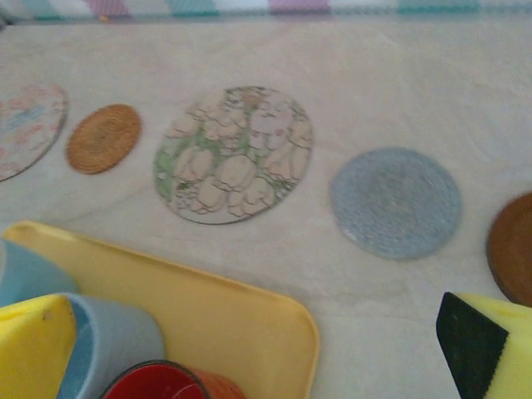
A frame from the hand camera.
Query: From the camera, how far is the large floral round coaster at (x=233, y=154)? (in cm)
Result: about 40.4 cm
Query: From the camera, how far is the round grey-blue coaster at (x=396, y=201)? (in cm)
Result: about 32.3 cm
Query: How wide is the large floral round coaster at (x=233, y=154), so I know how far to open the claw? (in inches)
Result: about 7.2 in
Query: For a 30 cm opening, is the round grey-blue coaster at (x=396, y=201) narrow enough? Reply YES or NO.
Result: YES
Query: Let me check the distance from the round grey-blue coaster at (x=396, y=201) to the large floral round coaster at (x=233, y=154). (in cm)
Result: about 17.3 cm
